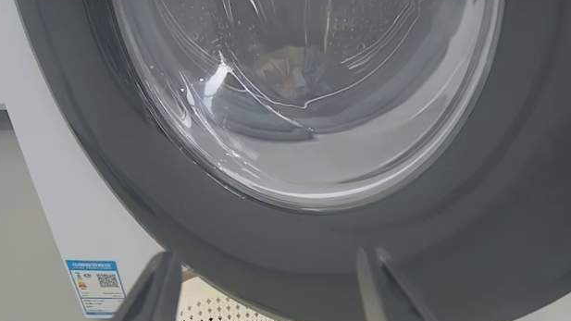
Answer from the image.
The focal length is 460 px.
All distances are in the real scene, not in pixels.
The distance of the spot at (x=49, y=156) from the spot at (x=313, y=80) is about 293 mm.
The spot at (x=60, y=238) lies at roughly 534 mm from the camera.
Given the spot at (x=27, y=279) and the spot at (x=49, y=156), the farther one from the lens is the spot at (x=27, y=279).
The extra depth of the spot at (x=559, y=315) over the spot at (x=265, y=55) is 208 mm.
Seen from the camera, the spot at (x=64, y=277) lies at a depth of 696 mm.
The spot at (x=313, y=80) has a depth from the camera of 468 mm.
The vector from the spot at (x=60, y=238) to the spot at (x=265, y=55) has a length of 331 mm.
